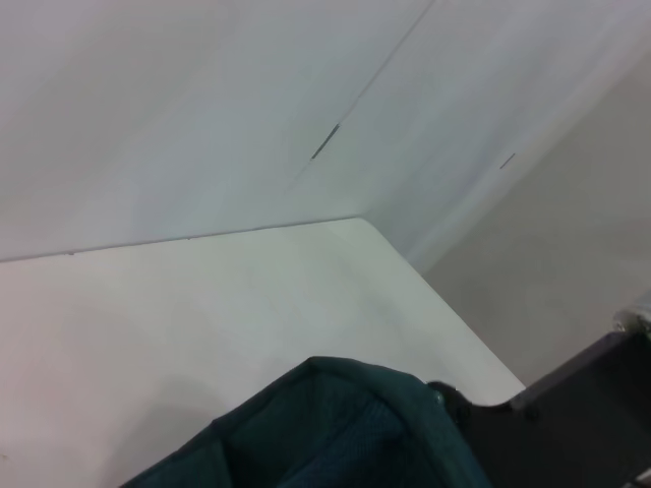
<question>Give the 3D distance separating the point at (220, 144) and the point at (98, 166).</question>
<answer>~0.101m</answer>
<question>which is nearer, the point at (220, 144) or the point at (98, 166)</question>
<answer>the point at (98, 166)</answer>
<question>Let me know the depth of the point at (230, 202).</question>
<answer>~0.563m</answer>
